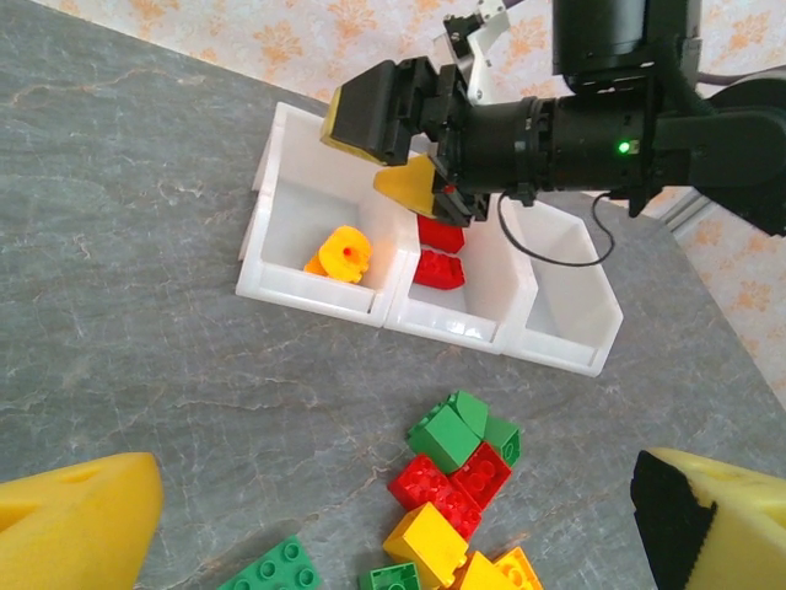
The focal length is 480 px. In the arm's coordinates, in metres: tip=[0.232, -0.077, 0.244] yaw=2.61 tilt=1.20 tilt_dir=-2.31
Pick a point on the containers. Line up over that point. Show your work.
Containers: at (317, 299)
Where the gripper would land: below the image
Offset right in the image ≈ 0.039 m
Offset up in the image ≈ 0.205 m
Image right, in the arm's axes = (cos(yaw), sin(yaw)) = (cos(2.61), sin(2.61)) = (-0.862, 0.507)
Image up, in the arm's axes = (-sin(yaw), cos(yaw)) = (-0.507, -0.862)
Move = offset right × image right + offset up × image up = 0.039 × (-0.862, 0.507) + 0.205 × (-0.507, -0.862) = (-0.138, -0.157) m
Goal = tip + move = (0.232, -0.077) + (-0.138, -0.157) = (0.094, -0.234) m
Distance to move = √((-0.138)² + (-0.157)²) = 0.209 m
Already lined up (within 0.02 m)? 0.209 ≥ 0.02, so no
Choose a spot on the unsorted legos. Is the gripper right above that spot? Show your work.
Unsorted legos: at (456, 498)
Where the gripper would land: below the image
Offset right in the image ≈ 0.162 m
Offset up in the image ≈ 0.077 m
Image right, in the arm's axes = (cos(yaw), sin(yaw)) = (cos(2.61), sin(2.61)) = (-0.862, 0.507)
Image up, in the arm's axes = (-sin(yaw), cos(yaw)) = (-0.507, -0.862)
Move = offset right × image right + offset up × image up = 0.162 × (-0.862, 0.507) + 0.077 × (-0.507, -0.862) = (-0.179, 0.016) m
Goal = tip + move = (0.232, -0.077) + (-0.179, 0.016) = (0.053, -0.061) m
Distance to move = √((-0.179)² + 0.016²) = 0.180 m
Lined up (within 0.02 m)? 0.180 ≥ 0.02, so no
